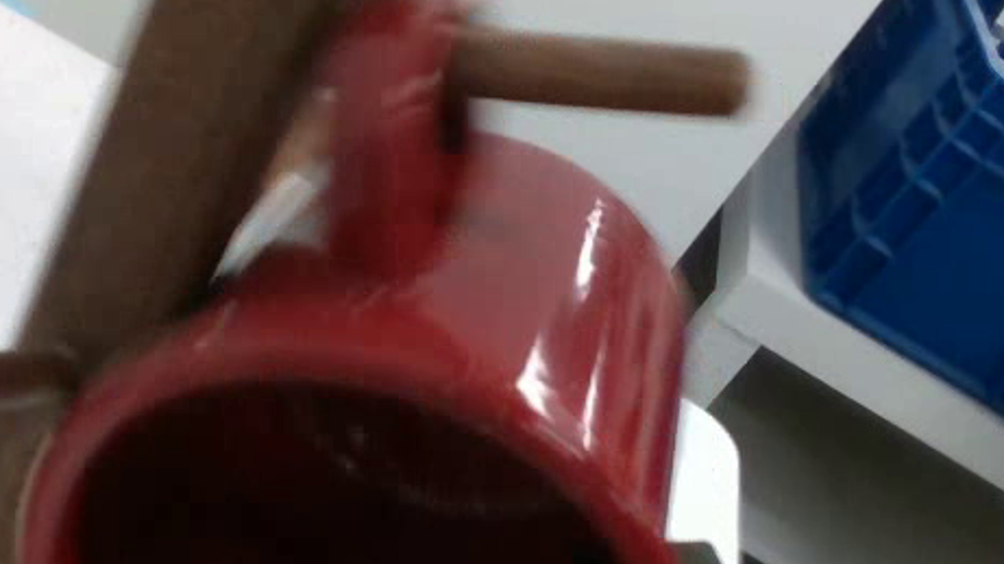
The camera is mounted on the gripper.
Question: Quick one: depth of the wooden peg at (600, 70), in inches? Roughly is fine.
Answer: Roughly 6in

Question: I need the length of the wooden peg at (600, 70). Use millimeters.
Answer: Roughly 37mm

